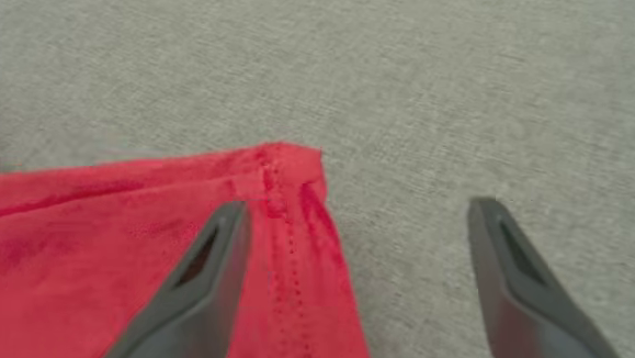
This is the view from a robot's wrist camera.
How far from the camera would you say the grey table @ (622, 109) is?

Looking through the camera, the grey table @ (622, 109) is about 183 millimeters away.

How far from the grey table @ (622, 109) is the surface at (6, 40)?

The distance from the surface at (6, 40) to the grey table @ (622, 109) is 275 millimeters.

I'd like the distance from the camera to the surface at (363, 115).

The camera depth at the surface at (363, 115) is 197 millimeters.

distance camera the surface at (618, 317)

The distance between the camera and the surface at (618, 317) comes out to 139 millimeters.

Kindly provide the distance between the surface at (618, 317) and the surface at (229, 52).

The actual distance between the surface at (618, 317) and the surface at (229, 52) is close to 175 millimeters.

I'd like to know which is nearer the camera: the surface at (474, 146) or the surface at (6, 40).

Comparing the surface at (474, 146) and the surface at (6, 40), the smaller distance from the camera belongs to the surface at (474, 146).

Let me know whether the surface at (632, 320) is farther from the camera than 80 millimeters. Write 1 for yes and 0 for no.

1

